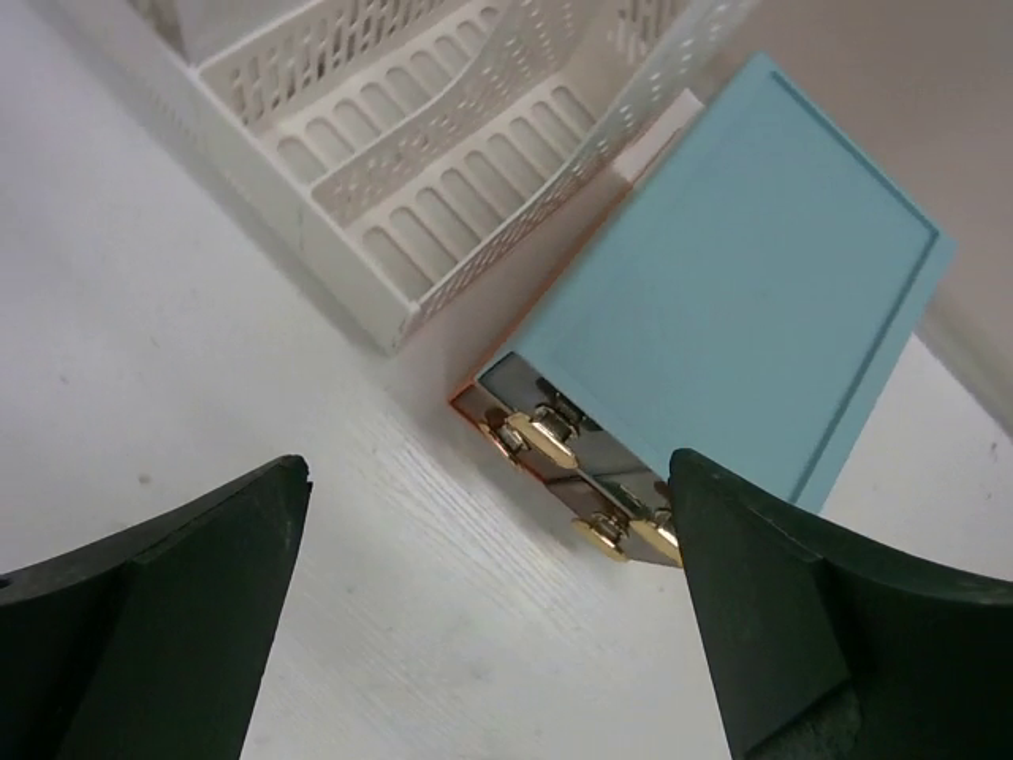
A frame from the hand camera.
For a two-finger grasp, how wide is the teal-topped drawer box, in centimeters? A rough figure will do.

Approx. 16 centimetres.

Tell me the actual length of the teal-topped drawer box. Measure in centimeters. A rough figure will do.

Approx. 26 centimetres.

